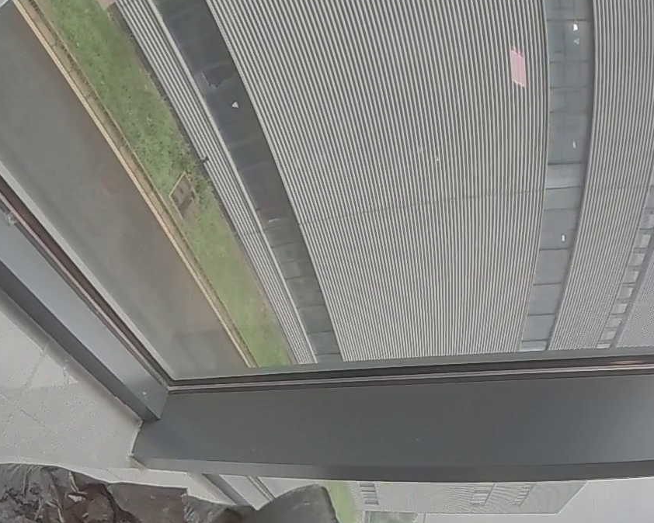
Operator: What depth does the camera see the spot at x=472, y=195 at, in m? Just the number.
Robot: 0.432
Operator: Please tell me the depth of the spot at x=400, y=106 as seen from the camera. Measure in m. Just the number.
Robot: 0.379
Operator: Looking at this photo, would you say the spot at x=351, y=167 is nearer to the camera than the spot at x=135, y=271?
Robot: Yes.
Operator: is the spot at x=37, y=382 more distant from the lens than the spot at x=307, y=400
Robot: No.
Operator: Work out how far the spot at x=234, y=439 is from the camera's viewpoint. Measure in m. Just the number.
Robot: 0.587
